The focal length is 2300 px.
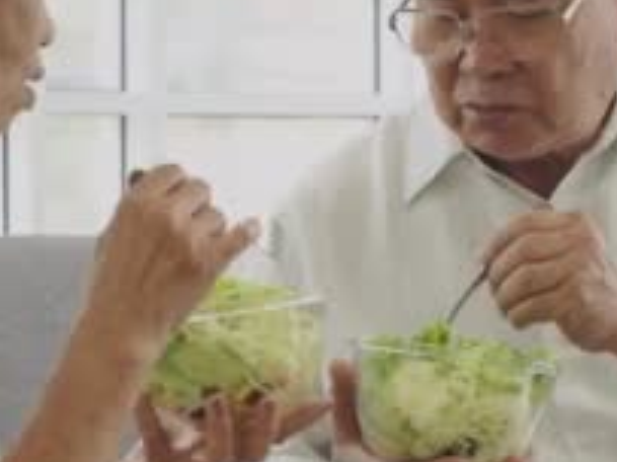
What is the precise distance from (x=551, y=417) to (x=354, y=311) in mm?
224

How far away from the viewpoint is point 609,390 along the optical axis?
2.26 metres

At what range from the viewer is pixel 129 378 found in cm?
159

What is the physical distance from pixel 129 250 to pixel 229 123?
2.24 m

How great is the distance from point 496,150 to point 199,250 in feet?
2.28

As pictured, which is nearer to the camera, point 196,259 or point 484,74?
point 196,259

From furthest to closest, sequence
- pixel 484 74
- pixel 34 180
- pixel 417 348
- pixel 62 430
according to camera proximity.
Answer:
pixel 34 180 > pixel 484 74 > pixel 417 348 > pixel 62 430

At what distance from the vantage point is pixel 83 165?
11.9ft

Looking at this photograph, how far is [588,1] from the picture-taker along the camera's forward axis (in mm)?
2258

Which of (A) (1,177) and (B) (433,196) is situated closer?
(B) (433,196)

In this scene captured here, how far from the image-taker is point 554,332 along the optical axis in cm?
227

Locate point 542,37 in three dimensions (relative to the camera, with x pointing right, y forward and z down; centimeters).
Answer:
(23, 223, -19)

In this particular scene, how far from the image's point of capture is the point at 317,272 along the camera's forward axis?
2310 millimetres

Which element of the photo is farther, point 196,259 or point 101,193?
point 101,193

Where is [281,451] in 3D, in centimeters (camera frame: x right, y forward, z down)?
(-3, 224, 21)

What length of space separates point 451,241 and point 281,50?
5.47ft

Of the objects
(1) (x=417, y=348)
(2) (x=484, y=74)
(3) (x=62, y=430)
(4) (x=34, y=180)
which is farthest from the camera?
(4) (x=34, y=180)

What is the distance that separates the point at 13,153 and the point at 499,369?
1.81 m

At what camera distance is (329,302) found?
230cm

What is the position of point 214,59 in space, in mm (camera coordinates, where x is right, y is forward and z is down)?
(-157, 3824, -286)

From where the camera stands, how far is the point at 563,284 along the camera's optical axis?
200 centimetres

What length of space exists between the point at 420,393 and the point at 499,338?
44 centimetres

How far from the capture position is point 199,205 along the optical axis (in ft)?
5.37
